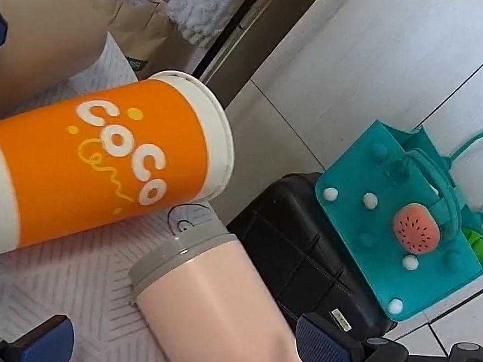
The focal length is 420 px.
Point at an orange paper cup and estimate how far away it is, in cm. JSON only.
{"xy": [112, 154], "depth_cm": 18.7}
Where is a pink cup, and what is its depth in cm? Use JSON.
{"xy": [205, 302], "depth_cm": 18.5}
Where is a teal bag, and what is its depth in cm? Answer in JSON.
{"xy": [390, 197], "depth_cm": 59.2}
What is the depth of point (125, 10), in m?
0.95
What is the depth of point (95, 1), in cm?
24.8
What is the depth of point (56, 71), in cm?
23.5
